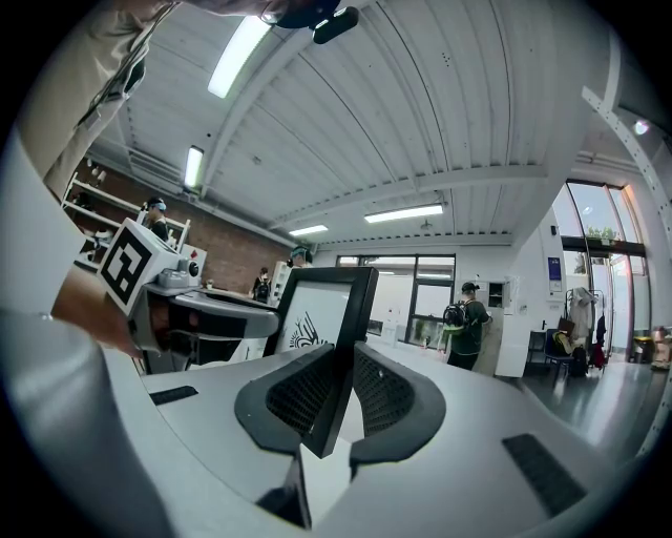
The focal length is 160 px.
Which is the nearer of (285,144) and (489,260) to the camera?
(285,144)

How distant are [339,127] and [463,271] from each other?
11.682 ft

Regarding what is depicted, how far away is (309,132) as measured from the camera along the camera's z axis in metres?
1.568

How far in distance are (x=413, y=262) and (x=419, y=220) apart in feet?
4.231

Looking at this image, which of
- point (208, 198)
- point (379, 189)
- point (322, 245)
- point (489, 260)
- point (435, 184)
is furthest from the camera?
point (322, 245)

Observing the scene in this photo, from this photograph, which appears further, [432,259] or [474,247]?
[432,259]

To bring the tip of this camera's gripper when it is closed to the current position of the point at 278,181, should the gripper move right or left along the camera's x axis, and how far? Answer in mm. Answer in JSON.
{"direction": "left", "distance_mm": 1146}

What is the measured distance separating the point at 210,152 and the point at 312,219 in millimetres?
2612

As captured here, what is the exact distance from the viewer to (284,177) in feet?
8.091

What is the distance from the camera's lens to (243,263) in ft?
13.625

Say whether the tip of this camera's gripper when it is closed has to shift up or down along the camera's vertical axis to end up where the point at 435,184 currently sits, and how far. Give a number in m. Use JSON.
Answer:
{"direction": "up", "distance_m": 1.120}

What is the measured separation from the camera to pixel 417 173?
1895mm

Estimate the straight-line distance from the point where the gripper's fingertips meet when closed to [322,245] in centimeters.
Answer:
550.1

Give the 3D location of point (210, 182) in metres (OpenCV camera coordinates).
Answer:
(-2.899, -1.872, 2.672)

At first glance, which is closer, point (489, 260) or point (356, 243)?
point (489, 260)

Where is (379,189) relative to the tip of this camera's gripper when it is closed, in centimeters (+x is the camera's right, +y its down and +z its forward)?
(58.7, -123.9, 215.7)

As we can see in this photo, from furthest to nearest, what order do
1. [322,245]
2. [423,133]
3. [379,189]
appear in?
[322,245] > [379,189] > [423,133]

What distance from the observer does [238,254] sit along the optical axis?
4070 mm

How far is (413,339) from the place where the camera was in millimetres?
3480

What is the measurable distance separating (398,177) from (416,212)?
0.581 metres

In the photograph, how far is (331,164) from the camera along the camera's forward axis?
207.2 centimetres

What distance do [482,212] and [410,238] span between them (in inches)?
71.48

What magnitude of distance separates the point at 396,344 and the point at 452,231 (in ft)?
9.327

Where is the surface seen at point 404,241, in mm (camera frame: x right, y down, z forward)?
(1615, -662, 3888)

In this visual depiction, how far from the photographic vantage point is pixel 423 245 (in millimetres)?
3620

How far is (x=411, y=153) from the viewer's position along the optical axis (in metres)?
1.611

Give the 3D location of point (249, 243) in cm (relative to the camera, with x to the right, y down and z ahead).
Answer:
(-275.0, -70.7, 431.6)
